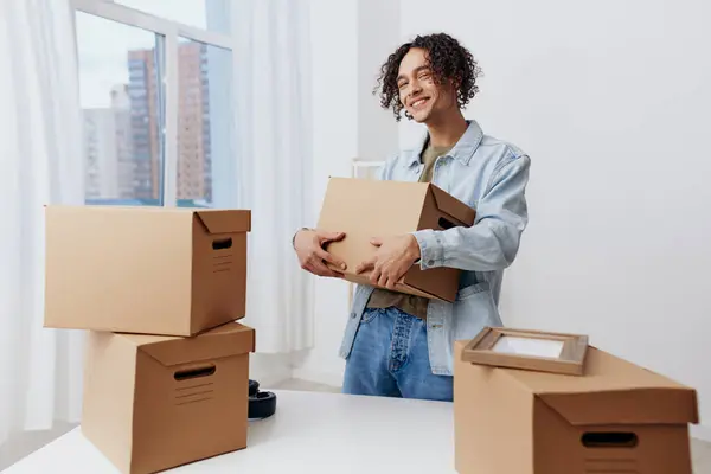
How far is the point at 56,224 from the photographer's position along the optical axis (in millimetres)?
1062

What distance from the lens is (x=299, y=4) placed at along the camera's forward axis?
3301 millimetres

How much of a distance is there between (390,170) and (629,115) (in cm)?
153

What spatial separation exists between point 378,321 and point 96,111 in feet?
5.46

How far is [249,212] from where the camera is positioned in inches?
45.7

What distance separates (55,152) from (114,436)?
130 centimetres

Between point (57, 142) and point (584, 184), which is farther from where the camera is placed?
point (584, 184)

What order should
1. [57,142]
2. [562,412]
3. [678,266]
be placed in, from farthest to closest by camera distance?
[678,266] > [57,142] > [562,412]

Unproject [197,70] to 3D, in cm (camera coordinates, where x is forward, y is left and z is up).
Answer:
(301, 75, 79)

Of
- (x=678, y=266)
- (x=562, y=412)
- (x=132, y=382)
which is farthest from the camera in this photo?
(x=678, y=266)

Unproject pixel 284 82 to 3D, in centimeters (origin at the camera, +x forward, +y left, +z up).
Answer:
(318, 35, 77)

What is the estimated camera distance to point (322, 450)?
1078 millimetres

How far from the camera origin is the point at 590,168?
111 inches

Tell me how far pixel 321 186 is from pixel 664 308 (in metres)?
1.72

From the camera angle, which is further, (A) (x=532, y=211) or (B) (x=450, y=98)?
(A) (x=532, y=211)

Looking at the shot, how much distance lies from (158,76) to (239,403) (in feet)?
6.86

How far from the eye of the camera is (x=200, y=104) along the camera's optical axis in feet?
9.96

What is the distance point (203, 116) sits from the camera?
305 cm

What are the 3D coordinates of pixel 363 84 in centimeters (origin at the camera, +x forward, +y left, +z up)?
(330, -4, 79)

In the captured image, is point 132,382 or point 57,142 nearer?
point 132,382

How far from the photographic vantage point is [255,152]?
3.10 meters

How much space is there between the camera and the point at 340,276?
4.48 feet

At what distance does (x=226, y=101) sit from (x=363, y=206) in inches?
80.6
